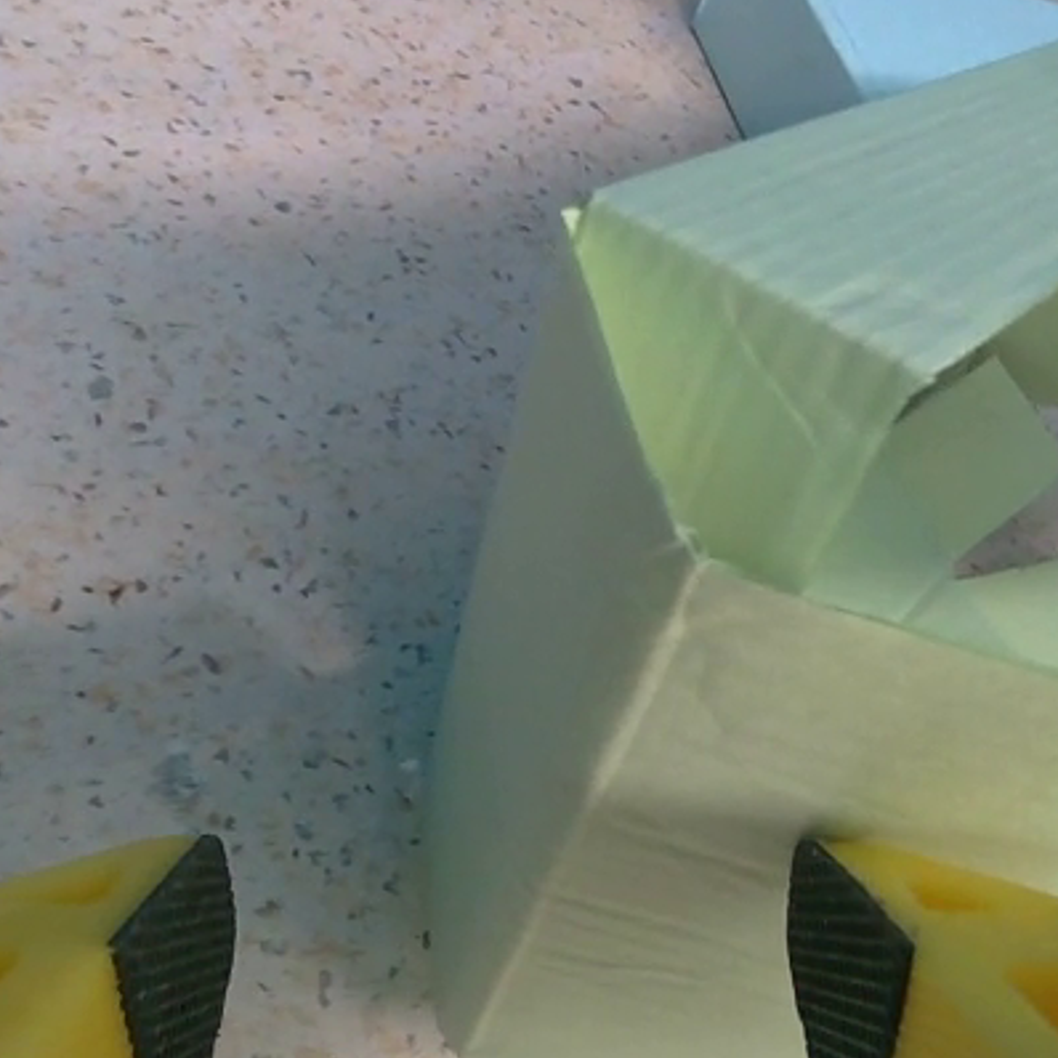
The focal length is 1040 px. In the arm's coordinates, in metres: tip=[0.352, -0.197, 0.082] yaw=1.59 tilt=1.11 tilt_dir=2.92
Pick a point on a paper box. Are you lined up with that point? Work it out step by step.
Paper box: pixel (764, 756)
Spot straight below the gripper: (302, 1002)
Gap right in the image ≈ 0.016 m
Gap up in the image ≈ 0.010 m
Image right, in the arm's axes = (cos(yaw), sin(yaw)) = (cos(1.59), sin(1.59)) = (-0.019, 1.000)
Image up, in the arm's axes = (-sin(yaw), cos(yaw)) = (-1.000, -0.019)
Move = gap right × image right + gap up × image up = 0.016 × (-0.019, 1.000) + 0.010 × (-1.000, -0.019) = (-0.010, 0.016) m
Goal = tip + move = (0.352, -0.197) + (-0.010, 0.016) = (0.342, -0.181) m
Distance to move = √((-0.010)² + 0.016²) = 0.019 m
Lined up (within 0.02 m)? 0.019 < 0.02, so yes
